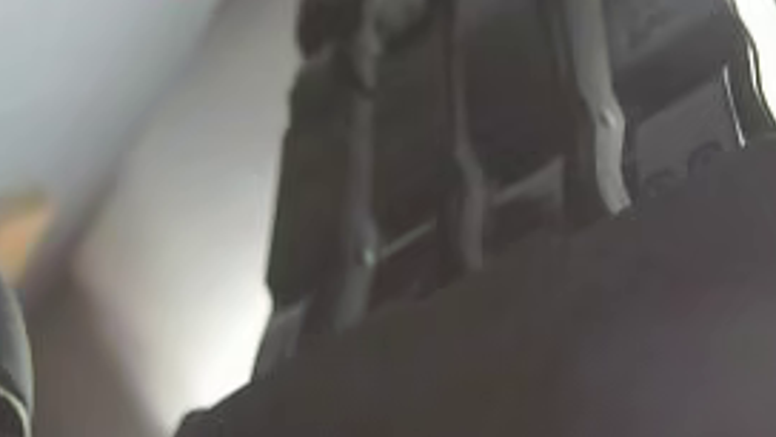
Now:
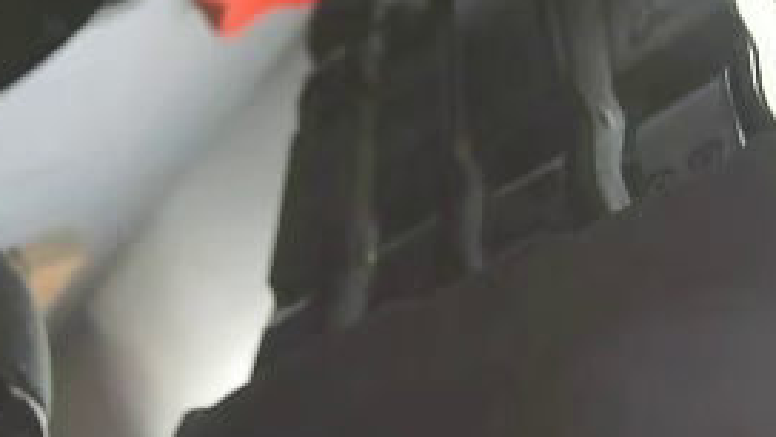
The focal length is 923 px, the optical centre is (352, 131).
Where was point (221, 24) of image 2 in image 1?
out of view
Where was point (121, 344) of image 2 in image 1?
[98, 298]
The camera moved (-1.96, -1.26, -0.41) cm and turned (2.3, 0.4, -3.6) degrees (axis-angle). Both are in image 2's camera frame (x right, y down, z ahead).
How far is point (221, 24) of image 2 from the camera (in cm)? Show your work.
Same point in image 1: out of view, so can't triangulate
Depth ≈ 28.5 cm
